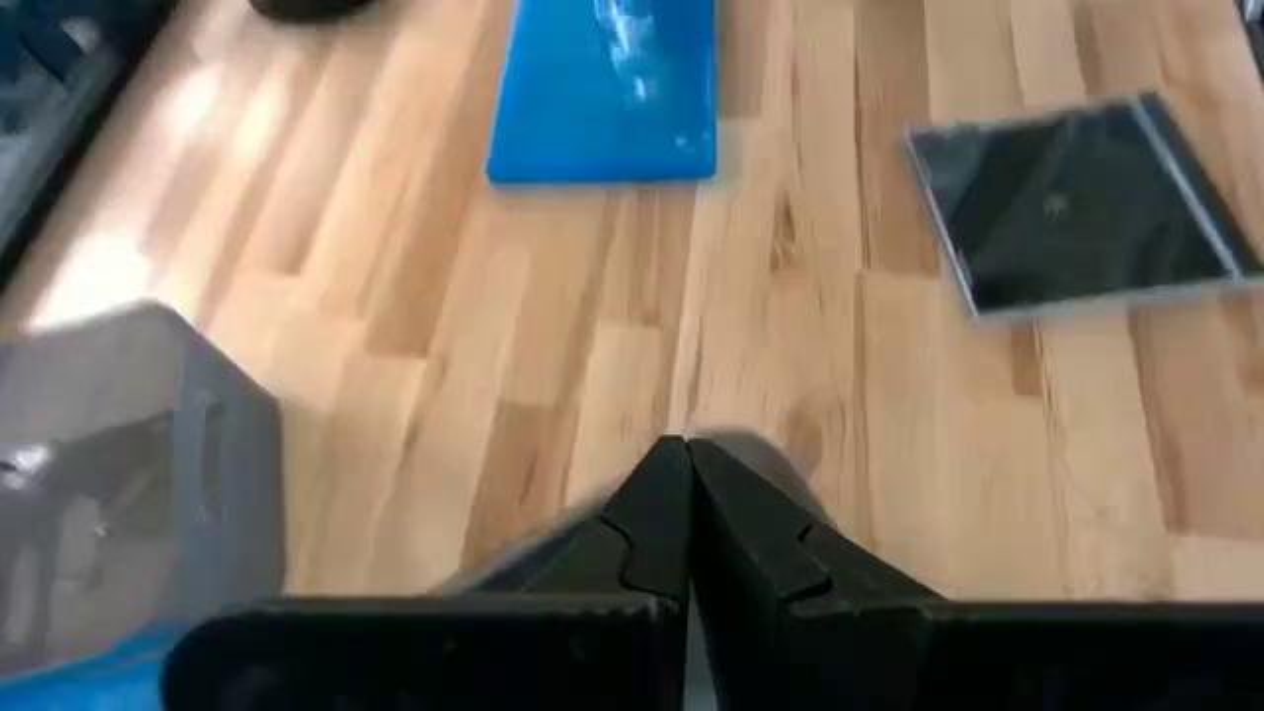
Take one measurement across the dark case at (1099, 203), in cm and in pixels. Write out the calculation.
Actual size ~ 15.1 cm
Endpoints: (939, 230), (1214, 184)
Size in pixels = sqrt((1214 - 939)**2 + (230 - 184)**2) = 279 px
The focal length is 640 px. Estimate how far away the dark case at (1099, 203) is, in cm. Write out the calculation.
Depth = focal length * actual size / size in pixels = 640 * 15.1 / 279 = 34.6 cm
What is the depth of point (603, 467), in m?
0.31
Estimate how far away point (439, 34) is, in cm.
44.7
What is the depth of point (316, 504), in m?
0.32
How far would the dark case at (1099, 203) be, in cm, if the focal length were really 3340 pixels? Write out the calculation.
Depth = focal length * actual size / size in pixels = 3340 * 15.1 / 279 = 180.8 cm
